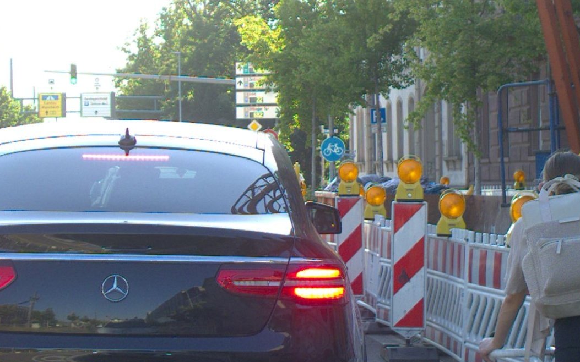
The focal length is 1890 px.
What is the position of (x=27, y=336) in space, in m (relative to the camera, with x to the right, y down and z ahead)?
(-0.98, 0.58, 7.00)

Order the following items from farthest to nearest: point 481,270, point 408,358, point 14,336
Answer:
point 408,358, point 481,270, point 14,336

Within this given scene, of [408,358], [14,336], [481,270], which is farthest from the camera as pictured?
[408,358]

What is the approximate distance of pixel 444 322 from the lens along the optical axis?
15543mm

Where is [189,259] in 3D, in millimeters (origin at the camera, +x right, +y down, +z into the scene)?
(-372, 288, 6954)

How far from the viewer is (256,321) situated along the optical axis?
705 cm

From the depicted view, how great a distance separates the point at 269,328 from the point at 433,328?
333 inches

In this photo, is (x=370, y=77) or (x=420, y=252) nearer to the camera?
(x=420, y=252)

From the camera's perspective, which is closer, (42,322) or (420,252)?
(42,322)

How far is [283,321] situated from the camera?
7037mm

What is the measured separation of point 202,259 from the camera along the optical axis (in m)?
6.96

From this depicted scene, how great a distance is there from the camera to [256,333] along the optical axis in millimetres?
7054

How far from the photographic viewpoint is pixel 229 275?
7071 mm

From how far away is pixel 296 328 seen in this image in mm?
7052

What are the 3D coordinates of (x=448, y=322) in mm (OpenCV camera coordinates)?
(1286, 1138, 15395)

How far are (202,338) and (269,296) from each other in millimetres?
333

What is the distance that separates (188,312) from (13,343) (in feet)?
2.19

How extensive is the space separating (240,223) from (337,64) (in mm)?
36222

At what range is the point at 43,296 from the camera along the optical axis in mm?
6922

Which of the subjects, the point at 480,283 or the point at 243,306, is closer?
the point at 243,306

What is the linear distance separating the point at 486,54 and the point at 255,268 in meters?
24.4

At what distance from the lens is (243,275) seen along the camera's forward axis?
7035 millimetres

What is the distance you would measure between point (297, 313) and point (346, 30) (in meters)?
36.7
